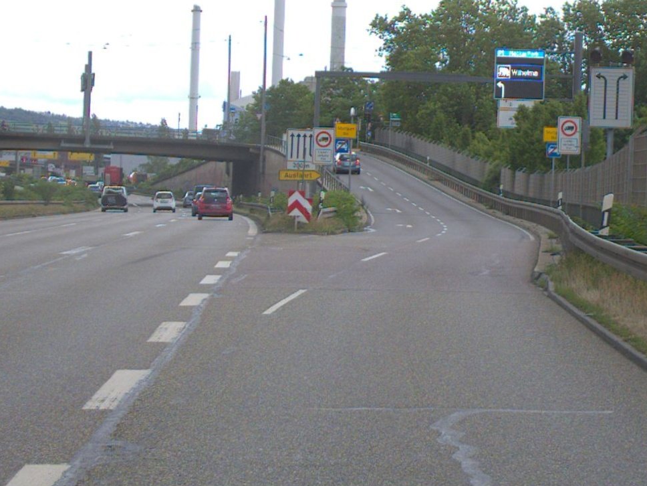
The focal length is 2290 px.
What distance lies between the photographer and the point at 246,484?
1116 cm

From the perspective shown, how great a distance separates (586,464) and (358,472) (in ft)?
4.27

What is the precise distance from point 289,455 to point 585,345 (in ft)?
30.0

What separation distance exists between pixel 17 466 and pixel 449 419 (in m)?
3.58

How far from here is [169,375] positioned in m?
17.3

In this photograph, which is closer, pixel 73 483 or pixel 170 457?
pixel 73 483

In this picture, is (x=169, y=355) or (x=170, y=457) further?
(x=169, y=355)

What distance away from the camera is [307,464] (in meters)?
12.0

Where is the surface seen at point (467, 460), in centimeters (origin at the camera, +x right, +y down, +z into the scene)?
(77, 116, 1228)

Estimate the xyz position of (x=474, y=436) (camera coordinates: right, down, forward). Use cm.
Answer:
(88, 113, 1344)

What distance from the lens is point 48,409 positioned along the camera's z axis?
14.8 metres

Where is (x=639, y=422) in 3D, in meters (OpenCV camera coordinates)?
(1.97, 1.12, 14.31)

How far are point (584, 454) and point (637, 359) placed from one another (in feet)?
23.1

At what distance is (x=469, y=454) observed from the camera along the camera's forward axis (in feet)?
40.9

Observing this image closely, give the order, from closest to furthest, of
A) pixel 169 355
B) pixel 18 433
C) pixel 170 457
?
1. pixel 170 457
2. pixel 18 433
3. pixel 169 355

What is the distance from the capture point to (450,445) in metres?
12.9

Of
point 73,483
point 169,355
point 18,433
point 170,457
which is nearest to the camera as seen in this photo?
point 73,483

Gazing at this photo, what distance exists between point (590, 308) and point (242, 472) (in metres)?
15.3

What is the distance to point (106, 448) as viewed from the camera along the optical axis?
12624 mm

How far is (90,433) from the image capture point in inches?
526

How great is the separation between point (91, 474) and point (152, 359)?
741cm

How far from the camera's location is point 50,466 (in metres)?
11.7
